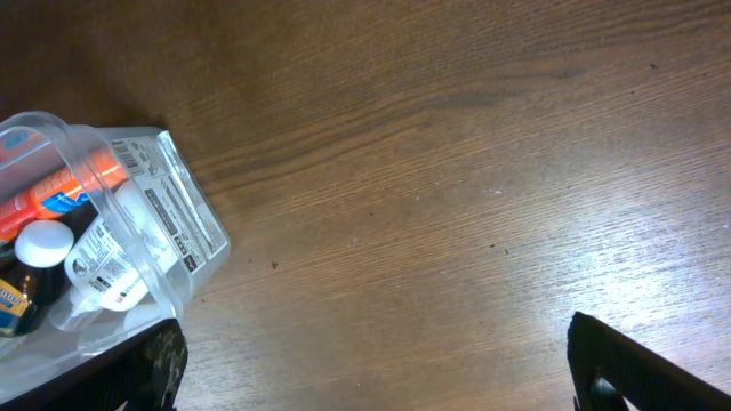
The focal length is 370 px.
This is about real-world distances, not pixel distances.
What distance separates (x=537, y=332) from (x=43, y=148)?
14.12 inches

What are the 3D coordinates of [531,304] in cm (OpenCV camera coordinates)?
(12.9, 7.6, 28.0)

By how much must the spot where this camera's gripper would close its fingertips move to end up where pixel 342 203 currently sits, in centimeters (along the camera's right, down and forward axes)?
(-1.5, -3.5, 17.9)

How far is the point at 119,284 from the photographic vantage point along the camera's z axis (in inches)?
10.67

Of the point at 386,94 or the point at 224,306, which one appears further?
the point at 224,306

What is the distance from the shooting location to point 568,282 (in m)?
0.272

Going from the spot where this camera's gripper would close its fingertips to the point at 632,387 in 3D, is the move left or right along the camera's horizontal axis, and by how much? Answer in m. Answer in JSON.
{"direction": "right", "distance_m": 0.048}

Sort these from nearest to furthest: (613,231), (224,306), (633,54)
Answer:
1. (633,54)
2. (613,231)
3. (224,306)

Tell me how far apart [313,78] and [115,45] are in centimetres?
14.3

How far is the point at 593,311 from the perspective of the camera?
0.276m

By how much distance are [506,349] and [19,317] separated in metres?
0.384

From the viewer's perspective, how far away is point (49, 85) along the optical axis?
272 mm

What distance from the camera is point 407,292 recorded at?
0.288 meters

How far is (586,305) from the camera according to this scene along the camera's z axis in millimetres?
276

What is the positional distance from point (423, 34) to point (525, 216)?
143mm

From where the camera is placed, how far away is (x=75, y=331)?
1.046 ft

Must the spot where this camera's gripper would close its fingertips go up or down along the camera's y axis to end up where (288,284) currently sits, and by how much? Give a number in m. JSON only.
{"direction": "down", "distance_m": 0.030}

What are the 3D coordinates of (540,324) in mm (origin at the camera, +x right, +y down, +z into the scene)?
(138, 93, 284)

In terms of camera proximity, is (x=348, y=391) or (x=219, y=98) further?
(x=348, y=391)

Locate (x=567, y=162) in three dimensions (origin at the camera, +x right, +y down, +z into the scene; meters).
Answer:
(0.139, -0.028, 0.250)

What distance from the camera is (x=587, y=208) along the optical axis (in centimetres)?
25.7

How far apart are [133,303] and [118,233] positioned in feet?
0.413

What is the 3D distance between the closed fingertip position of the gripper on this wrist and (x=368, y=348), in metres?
0.227

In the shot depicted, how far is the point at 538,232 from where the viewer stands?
0.869 ft

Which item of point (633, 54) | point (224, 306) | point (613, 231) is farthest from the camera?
point (224, 306)

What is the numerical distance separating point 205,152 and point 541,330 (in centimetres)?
29.0

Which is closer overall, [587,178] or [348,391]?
[587,178]
